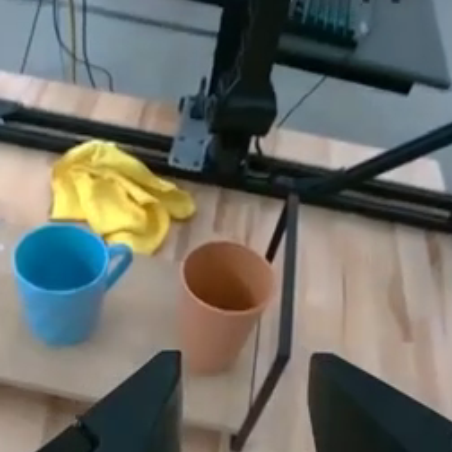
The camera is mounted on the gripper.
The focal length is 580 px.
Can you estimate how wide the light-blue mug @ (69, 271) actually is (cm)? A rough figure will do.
Looks like 9 cm.
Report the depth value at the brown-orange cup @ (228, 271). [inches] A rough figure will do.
The brown-orange cup @ (228, 271) sits about 23 in away.
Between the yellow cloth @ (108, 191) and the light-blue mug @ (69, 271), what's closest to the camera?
The nearer one is the light-blue mug.
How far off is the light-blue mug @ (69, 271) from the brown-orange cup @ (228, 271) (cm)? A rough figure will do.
Straight line: 17 cm.
